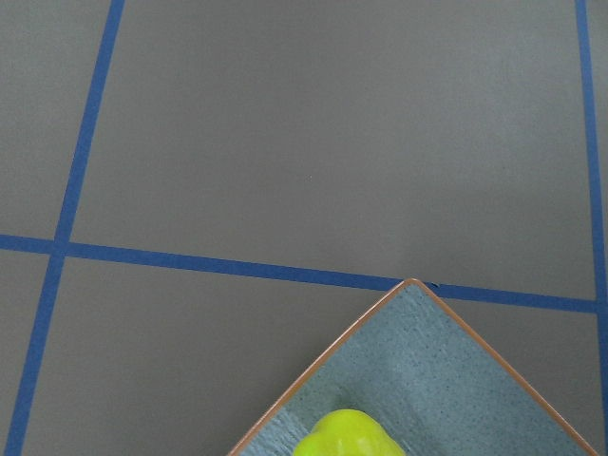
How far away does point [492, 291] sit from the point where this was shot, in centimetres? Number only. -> 33.3
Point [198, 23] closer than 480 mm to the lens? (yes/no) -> yes
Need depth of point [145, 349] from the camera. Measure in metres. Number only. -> 0.297
